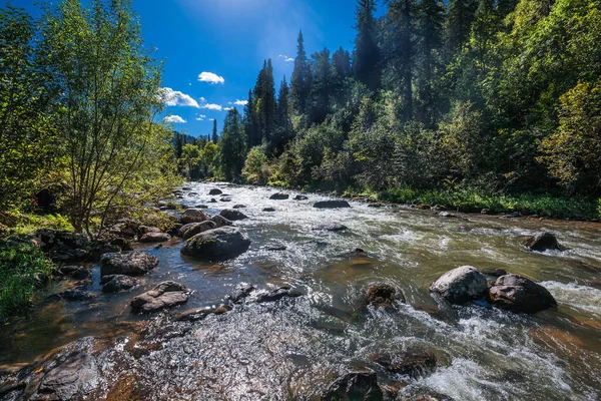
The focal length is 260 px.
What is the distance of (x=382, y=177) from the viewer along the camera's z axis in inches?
1100

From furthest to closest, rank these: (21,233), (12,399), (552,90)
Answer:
(552,90)
(21,233)
(12,399)

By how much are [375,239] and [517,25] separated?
1341 inches

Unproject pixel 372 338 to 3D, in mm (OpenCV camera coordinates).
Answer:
(1297, 2494, 4781)

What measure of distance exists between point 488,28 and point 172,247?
150ft

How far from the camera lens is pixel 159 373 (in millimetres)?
3861

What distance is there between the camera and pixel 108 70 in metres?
8.09

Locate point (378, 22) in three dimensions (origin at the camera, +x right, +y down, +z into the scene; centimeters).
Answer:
(1632, -3739, 5553)

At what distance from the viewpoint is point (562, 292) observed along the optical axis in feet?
21.0

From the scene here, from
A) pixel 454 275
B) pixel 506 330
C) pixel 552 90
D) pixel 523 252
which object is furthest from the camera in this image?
pixel 552 90

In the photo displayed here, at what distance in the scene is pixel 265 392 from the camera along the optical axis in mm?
3615

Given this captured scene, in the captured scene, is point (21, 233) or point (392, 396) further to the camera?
point (21, 233)

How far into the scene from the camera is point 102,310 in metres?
5.66

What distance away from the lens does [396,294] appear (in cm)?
637

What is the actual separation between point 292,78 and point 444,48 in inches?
1686

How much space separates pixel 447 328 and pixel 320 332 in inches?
96.0

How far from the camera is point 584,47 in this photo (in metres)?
18.0

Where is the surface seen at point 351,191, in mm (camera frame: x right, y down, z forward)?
(5959, -1003, 31109)

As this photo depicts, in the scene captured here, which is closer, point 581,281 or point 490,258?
point 581,281

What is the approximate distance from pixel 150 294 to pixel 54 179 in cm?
531

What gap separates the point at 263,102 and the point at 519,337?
77.9 m

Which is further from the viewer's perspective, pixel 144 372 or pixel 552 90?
pixel 552 90

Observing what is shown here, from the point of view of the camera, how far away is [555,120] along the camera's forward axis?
58.4 ft
